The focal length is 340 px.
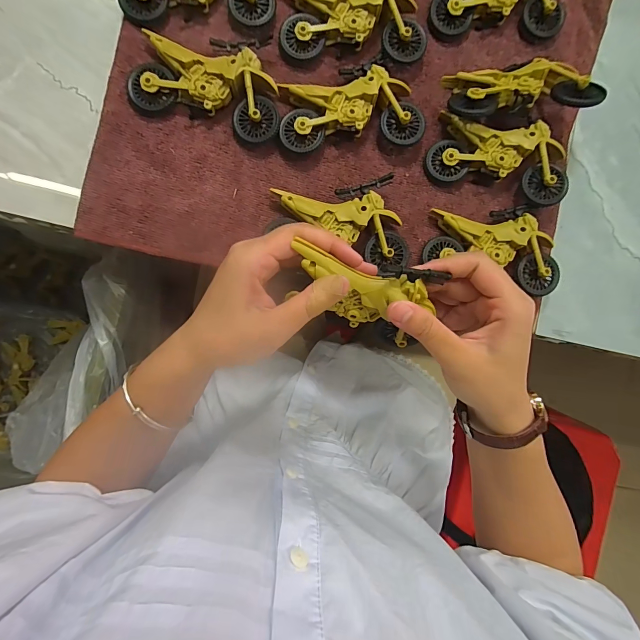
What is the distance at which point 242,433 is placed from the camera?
29.4 centimetres

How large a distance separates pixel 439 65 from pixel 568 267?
213 millimetres

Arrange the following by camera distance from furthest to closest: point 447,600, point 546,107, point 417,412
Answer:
point 417,412
point 546,107
point 447,600

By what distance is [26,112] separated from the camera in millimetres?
267

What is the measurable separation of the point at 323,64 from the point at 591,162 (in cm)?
26.0

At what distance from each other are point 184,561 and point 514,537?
0.252 metres

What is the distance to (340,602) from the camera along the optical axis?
18.2 cm

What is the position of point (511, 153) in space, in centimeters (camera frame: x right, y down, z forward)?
(15.8, -13.8, 28.3)

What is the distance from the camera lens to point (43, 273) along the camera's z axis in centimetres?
64.2

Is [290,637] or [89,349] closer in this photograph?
[290,637]

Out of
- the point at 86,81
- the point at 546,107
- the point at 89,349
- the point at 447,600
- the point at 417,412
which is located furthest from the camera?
the point at 417,412

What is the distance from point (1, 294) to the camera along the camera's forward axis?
0.638 metres

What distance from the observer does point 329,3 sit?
270 millimetres

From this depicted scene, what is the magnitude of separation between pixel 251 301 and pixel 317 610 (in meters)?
0.167

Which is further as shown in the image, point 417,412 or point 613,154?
point 417,412

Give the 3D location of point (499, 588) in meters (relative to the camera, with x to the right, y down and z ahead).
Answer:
(0.120, 0.180, 0.230)

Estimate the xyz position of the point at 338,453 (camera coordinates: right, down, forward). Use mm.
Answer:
(18, 129, 330)

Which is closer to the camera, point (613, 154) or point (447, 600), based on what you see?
point (447, 600)

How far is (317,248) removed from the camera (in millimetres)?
205

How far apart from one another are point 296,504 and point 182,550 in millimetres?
76

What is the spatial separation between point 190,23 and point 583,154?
14.28 inches

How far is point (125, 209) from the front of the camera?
0.890 ft

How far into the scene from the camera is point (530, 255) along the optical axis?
291 millimetres
